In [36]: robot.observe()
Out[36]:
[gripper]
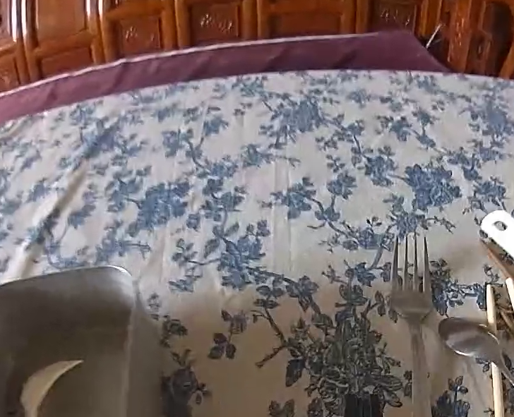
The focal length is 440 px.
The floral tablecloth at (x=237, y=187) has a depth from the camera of 37 cm.
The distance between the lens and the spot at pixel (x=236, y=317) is 26 cm.
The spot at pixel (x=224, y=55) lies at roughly 103 cm from the camera.
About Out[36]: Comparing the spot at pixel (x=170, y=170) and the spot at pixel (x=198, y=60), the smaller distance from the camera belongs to the spot at pixel (x=170, y=170).
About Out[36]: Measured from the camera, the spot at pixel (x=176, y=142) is 45 cm away.
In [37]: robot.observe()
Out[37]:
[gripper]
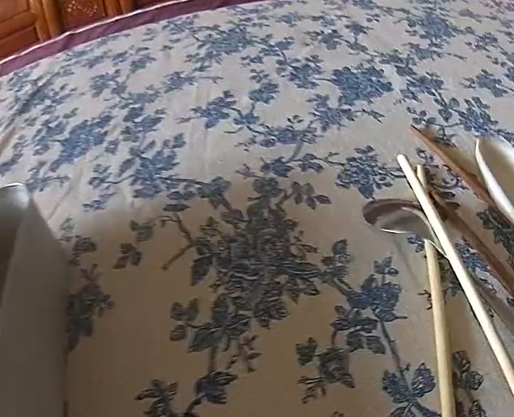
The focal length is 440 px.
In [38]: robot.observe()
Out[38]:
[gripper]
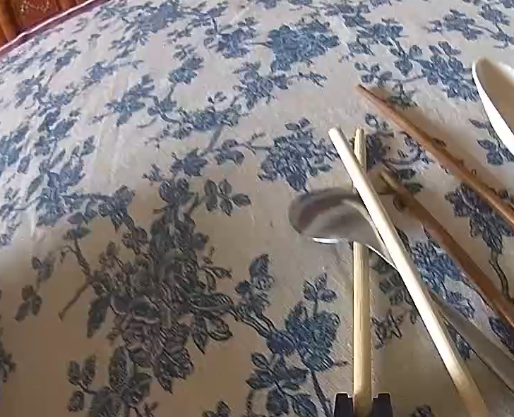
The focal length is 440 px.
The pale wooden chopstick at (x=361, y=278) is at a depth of 15 cm.
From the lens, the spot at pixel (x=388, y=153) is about 19 cm away.
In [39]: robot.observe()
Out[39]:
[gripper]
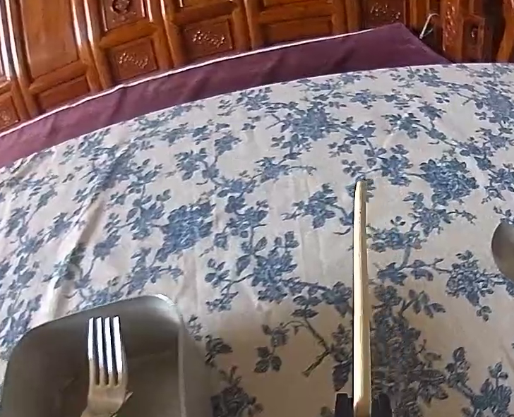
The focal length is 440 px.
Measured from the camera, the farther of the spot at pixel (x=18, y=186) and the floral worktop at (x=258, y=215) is the spot at pixel (x=18, y=186).
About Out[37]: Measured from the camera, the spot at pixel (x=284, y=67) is 38 cm away.
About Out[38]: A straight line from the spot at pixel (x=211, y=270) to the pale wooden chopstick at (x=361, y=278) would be 6 cm long.
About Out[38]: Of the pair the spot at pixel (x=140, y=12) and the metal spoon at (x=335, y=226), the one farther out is the spot at pixel (x=140, y=12).
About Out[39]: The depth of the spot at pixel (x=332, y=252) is 31 cm.
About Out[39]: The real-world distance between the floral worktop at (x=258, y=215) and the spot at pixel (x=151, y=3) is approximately 100 cm.
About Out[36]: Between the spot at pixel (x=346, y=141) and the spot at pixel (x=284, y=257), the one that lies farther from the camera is the spot at pixel (x=346, y=141).
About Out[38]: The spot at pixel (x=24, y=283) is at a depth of 19 cm.
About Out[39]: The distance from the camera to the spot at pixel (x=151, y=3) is 111 cm.
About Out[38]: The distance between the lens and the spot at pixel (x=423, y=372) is 12 cm.
